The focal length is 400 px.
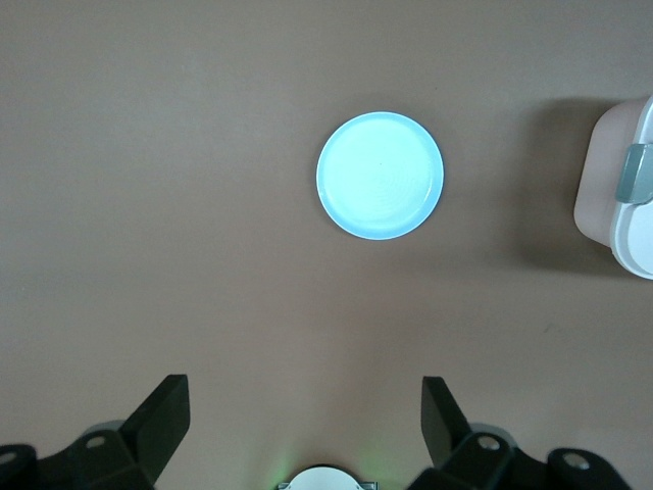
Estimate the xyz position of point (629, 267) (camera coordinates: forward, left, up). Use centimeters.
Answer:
(46.7, -35.7, -2.2)

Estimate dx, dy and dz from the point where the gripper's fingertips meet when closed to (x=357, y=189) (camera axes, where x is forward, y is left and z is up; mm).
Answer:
(435, -52, 153)

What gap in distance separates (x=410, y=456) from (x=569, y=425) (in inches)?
11.17

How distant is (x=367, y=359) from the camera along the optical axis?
67.3cm

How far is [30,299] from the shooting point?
67.1 centimetres

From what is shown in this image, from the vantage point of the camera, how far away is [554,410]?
68.1cm

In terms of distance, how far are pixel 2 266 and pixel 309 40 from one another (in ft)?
2.043

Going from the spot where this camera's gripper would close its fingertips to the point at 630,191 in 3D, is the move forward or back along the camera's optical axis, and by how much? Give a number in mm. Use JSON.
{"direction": "forward", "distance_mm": 273}

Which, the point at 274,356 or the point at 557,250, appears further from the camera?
the point at 274,356

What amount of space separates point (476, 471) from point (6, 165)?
2.548 feet

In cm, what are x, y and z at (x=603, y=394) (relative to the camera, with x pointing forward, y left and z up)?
(66.9, -46.8, -24.8)

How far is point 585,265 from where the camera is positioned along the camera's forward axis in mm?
616

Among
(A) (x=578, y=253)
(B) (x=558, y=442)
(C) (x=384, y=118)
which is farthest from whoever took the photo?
(B) (x=558, y=442)

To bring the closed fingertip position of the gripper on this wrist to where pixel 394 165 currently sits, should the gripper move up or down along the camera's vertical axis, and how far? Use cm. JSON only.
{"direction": "up", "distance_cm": 18.7}

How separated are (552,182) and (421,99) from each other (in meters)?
0.232

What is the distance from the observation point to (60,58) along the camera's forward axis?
575mm

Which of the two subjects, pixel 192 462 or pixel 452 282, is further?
pixel 192 462

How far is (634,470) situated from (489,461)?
0.858m

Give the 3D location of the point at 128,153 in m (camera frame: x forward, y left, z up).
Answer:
(0.605, 0.311, 0.147)

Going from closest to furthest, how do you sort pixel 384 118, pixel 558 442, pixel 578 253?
pixel 384 118 < pixel 578 253 < pixel 558 442

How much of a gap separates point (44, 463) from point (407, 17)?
0.608 m

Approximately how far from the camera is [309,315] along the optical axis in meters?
0.657

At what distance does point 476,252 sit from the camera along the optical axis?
619mm

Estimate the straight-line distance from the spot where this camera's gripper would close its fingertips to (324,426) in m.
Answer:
0.601

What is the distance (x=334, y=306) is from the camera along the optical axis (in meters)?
0.652

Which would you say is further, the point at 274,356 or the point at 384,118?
the point at 274,356

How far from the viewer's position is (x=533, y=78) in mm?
555
